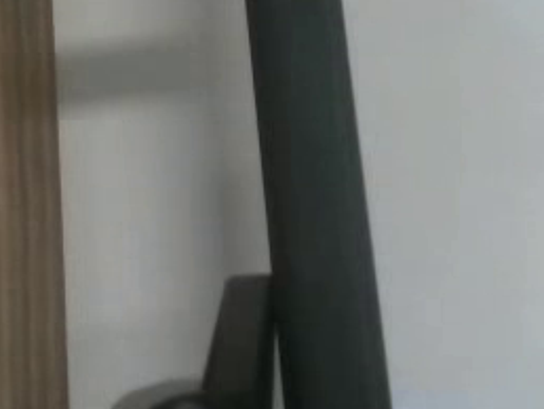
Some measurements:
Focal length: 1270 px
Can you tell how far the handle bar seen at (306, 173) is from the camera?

18.0 cm

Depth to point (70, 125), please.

26.8 cm

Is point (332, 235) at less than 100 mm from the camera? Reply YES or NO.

NO

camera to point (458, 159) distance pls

26.0 cm

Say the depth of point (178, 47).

27.0 cm

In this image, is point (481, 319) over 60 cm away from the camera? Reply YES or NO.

NO

